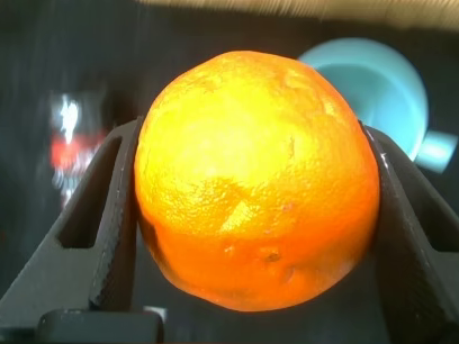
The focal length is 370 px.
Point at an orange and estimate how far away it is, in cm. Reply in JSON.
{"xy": [259, 189], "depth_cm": 7.7}
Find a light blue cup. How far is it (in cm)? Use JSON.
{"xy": [374, 77], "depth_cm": 19.4}
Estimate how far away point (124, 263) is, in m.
0.087
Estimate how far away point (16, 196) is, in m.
0.320
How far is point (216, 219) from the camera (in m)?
0.079
